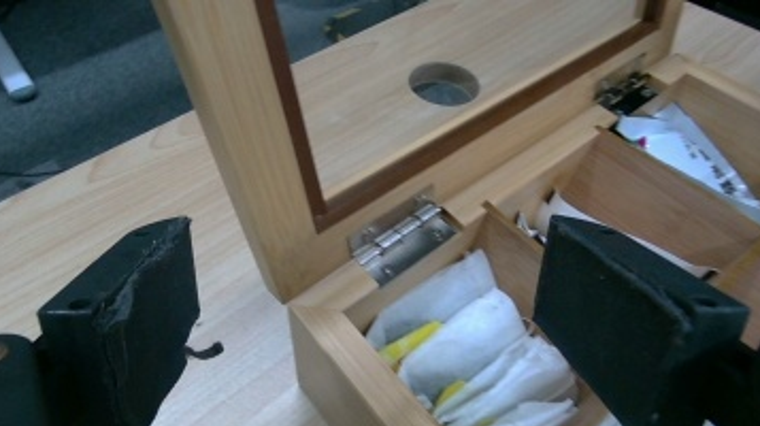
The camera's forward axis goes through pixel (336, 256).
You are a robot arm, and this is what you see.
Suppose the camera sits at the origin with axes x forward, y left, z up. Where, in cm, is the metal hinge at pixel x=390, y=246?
(15.5, -1.8, 0.3)
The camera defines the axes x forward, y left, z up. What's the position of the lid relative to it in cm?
(29.5, -0.1, 7.8)
